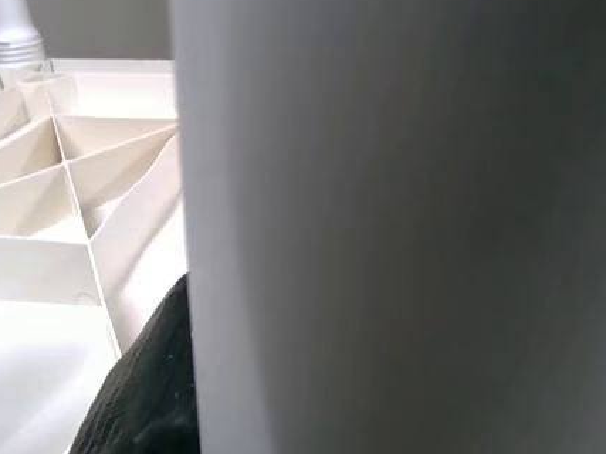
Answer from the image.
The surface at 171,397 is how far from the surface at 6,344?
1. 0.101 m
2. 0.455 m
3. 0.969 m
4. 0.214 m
4
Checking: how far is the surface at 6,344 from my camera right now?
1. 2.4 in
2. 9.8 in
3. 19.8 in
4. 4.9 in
2
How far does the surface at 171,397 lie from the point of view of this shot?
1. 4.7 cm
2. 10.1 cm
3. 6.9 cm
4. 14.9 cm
3
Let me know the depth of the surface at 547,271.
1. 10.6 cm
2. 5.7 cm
2
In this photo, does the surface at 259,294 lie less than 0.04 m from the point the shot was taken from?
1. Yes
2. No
2
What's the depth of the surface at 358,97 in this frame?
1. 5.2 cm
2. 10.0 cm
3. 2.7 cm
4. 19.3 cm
1
